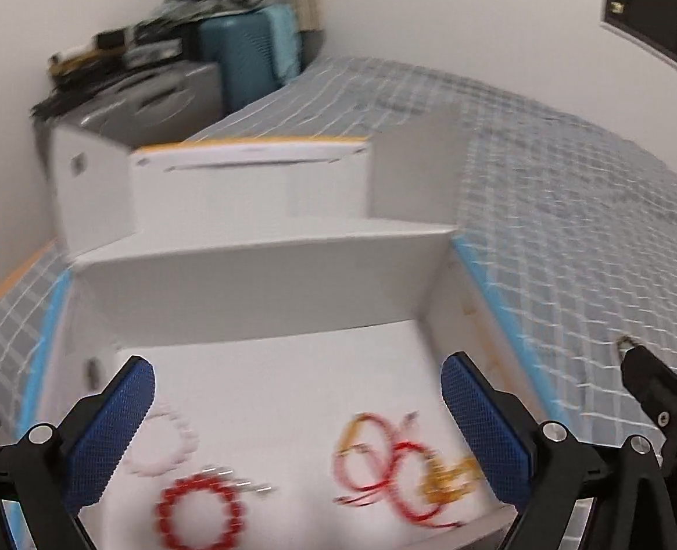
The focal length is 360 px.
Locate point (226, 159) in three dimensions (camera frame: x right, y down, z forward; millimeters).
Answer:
(-149, -158, 451)

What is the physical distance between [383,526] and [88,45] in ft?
3.276

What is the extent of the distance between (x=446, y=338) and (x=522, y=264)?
229 millimetres

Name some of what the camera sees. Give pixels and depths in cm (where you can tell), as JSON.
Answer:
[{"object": "open white box", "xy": [264, 281], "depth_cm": 29.3}, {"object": "pale pink bead bracelet", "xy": [168, 448]}, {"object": "red bead bracelet", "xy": [201, 519]}]

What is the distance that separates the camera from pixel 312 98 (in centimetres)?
87.2

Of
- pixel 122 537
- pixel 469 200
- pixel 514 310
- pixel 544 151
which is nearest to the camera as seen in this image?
pixel 122 537

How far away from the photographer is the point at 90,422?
6.5 cm

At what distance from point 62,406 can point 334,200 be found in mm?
423

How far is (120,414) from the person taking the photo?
0.079 m

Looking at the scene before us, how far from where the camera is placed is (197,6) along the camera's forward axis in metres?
0.700

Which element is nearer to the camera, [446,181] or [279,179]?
[446,181]

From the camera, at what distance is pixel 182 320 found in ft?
0.991

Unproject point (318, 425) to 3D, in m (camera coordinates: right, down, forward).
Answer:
(-0.015, 0.131, 0.291)

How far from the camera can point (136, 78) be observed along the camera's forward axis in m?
0.623

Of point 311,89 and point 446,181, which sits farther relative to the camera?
point 311,89

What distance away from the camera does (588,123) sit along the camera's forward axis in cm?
89.1

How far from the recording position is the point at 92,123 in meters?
0.500

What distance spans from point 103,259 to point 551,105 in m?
1.278
